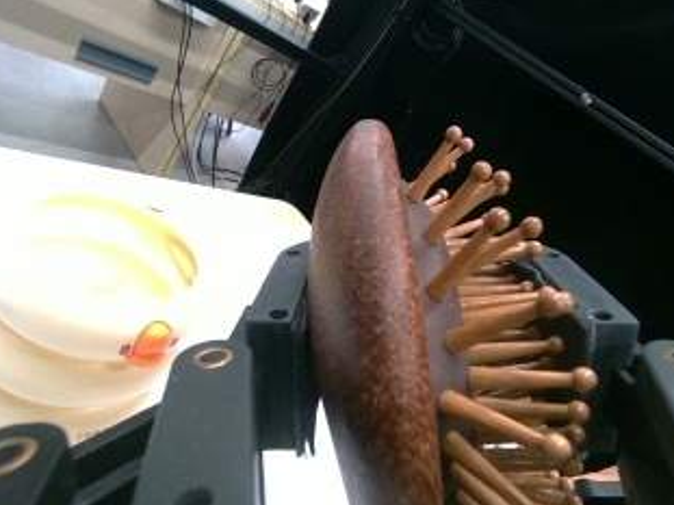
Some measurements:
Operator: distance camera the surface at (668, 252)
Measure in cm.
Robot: That's 99.3 cm.
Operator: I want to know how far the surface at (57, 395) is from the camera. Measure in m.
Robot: The camera is 0.213 m from the surface at (57, 395).
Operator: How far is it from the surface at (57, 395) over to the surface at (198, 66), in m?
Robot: My estimate is 1.481 m.
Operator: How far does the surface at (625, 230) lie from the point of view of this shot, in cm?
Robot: Depth: 105.1 cm.
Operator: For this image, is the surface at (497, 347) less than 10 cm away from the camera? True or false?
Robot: true
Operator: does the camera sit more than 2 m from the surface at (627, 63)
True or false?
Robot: false
